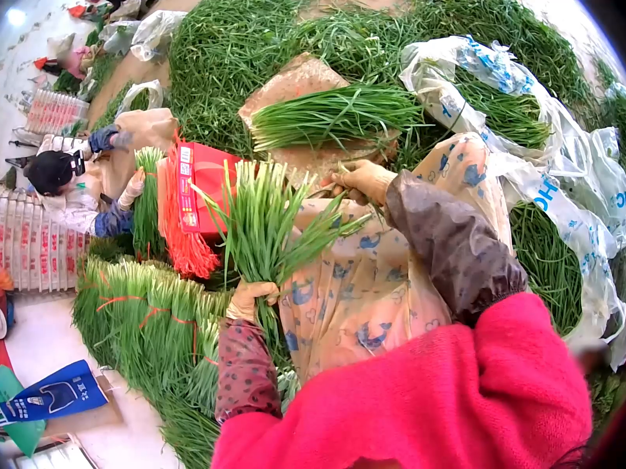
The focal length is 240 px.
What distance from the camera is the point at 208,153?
0.684 meters

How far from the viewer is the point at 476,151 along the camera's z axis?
355 millimetres

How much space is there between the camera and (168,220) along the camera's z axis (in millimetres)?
622

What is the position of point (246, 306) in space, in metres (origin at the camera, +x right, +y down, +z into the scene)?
(-0.126, 0.138, 0.431)

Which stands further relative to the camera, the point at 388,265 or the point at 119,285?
the point at 119,285

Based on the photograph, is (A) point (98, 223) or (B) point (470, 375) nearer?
(B) point (470, 375)

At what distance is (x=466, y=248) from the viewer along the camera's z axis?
244 mm

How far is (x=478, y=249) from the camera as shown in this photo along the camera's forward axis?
24.0 cm

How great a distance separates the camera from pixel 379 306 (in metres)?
0.320

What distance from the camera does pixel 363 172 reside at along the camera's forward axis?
39.0cm

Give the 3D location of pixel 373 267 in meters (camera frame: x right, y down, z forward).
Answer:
(0.120, 0.065, 0.465)

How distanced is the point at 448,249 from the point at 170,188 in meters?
0.714

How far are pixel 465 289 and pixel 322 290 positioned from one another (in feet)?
0.866

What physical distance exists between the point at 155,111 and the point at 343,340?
4.407 feet

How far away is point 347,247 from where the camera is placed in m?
0.565

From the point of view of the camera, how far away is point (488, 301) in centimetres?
20.8

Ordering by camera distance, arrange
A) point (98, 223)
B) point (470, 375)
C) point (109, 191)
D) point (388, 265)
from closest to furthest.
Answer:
point (470, 375), point (388, 265), point (98, 223), point (109, 191)

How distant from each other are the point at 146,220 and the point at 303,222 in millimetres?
730

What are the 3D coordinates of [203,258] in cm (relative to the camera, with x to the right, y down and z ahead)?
(-29.7, 6.4, 60.5)

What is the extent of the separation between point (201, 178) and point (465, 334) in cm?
69.6

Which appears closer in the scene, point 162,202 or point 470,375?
point 470,375

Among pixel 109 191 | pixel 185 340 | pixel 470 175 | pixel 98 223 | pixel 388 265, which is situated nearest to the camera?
pixel 470 175

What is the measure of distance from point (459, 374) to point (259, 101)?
823 mm
